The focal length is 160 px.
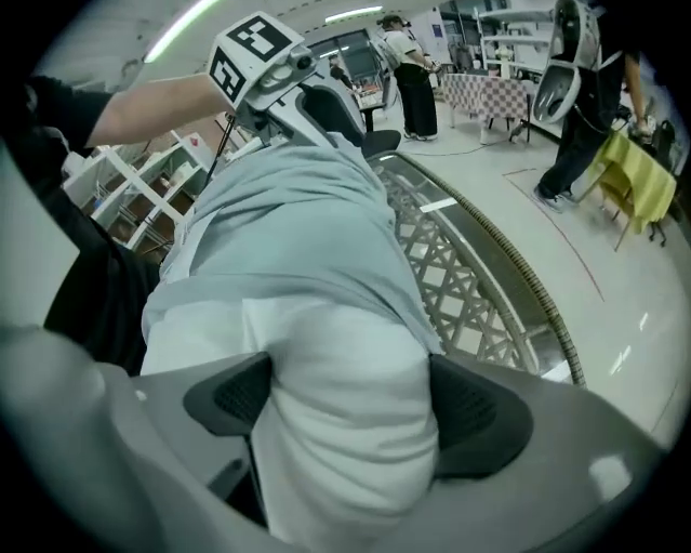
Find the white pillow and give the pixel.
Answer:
[347,455]

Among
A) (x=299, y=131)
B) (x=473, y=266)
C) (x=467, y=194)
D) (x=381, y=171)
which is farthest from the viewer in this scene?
(x=467, y=194)

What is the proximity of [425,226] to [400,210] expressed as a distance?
59 mm

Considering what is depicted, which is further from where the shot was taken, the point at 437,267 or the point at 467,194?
the point at 467,194

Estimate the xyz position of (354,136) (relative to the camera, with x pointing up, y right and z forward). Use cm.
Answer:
(17.5, 1.1, 16.7)

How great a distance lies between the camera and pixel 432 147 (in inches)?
57.27

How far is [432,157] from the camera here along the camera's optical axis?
1.37 m

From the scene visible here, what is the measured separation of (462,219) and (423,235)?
66mm

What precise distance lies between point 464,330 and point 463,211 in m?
0.17

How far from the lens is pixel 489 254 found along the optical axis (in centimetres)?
16.7

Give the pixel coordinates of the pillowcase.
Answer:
(291,214)

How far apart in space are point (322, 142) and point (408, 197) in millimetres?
186

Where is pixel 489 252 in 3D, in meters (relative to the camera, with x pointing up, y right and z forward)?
(0.030, 0.184, 0.168)

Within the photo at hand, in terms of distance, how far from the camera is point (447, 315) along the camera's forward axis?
16.2cm

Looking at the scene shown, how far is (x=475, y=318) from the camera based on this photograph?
147 millimetres

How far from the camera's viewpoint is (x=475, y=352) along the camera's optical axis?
0.13m

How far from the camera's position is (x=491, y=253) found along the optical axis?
0.544 feet

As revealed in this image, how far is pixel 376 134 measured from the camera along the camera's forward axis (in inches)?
35.44
